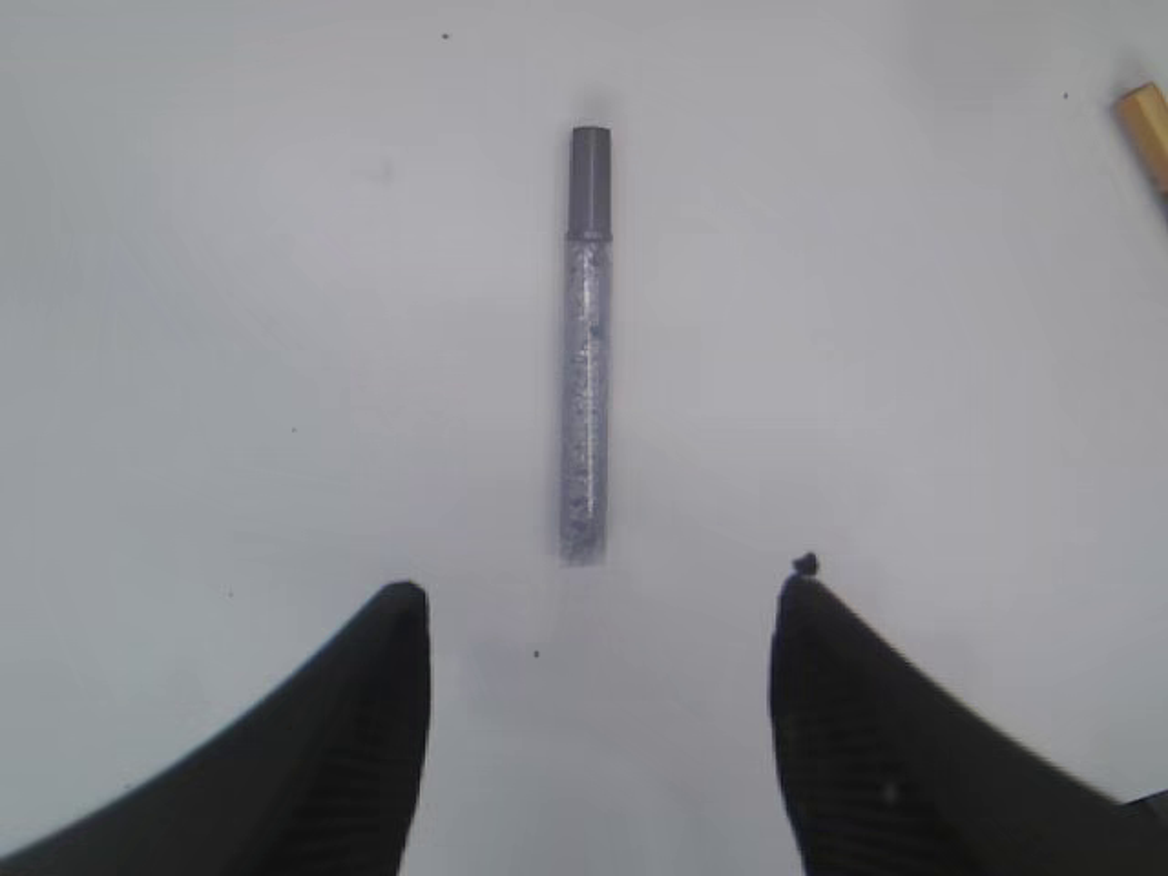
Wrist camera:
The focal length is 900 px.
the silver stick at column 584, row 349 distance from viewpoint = 26.3 cm.
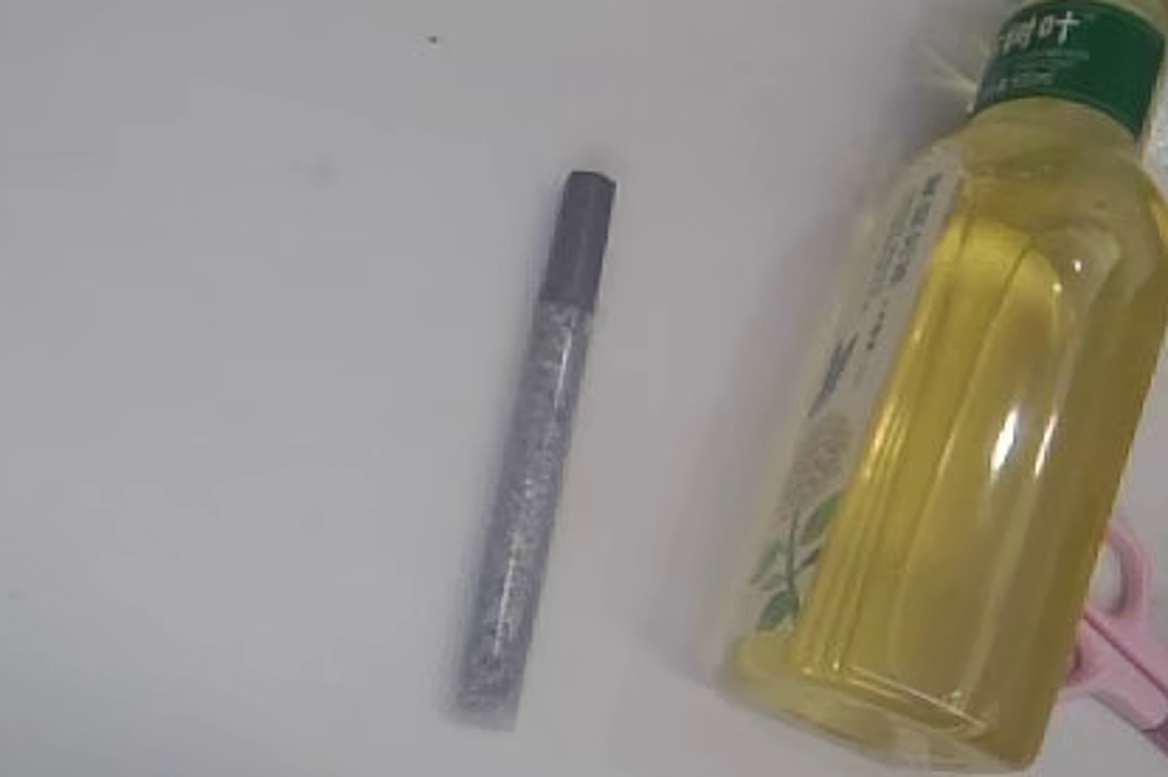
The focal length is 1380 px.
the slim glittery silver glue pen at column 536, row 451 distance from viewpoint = 30.5 cm.
